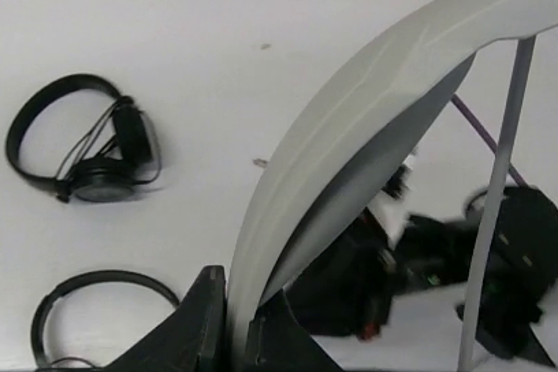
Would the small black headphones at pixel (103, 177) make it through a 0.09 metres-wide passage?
No
